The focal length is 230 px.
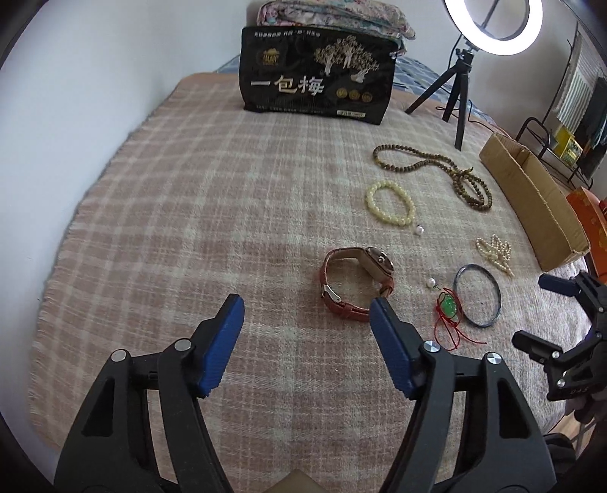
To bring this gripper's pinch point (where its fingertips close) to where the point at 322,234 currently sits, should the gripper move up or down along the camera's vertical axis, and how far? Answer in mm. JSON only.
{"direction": "up", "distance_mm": 39}

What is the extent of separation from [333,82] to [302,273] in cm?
29.5

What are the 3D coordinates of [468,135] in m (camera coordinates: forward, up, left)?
(0.397, 0.238, -0.377)

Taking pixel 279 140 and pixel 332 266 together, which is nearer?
pixel 332 266

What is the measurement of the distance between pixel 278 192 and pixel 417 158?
21.6 centimetres

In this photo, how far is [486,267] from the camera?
203 mm

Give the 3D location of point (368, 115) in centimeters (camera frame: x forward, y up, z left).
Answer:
(33.2, 20.2, -10.5)

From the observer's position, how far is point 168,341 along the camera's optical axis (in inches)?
5.73

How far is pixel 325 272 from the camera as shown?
0.576 ft

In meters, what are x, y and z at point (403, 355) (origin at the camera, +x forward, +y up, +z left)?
(0.069, -0.041, -0.035)

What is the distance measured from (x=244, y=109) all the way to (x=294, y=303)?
0.327m

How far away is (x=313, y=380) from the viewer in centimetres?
14.3

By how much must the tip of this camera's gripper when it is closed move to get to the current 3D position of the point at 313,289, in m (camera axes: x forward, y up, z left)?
(0.050, -0.005, -0.008)

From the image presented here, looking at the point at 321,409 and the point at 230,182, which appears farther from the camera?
the point at 230,182

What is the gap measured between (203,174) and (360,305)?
0.696ft

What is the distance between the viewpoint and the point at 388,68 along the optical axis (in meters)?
0.270

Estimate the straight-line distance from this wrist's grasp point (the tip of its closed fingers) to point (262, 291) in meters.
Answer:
0.056

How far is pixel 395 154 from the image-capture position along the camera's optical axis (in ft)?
0.974

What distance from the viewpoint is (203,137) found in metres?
0.283

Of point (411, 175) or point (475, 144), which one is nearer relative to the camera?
point (411, 175)

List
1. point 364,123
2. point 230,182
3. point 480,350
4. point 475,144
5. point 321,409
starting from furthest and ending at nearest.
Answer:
point 475,144 > point 364,123 > point 230,182 > point 480,350 > point 321,409

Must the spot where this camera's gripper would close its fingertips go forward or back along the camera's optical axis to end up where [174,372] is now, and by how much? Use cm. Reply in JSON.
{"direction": "back", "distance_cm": 7.5}

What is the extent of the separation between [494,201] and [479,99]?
6.228 ft

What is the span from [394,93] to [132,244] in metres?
0.601

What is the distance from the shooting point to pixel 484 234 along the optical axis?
0.748ft

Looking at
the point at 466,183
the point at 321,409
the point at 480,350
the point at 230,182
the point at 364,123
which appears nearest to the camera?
the point at 321,409

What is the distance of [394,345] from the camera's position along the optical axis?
0.078 m
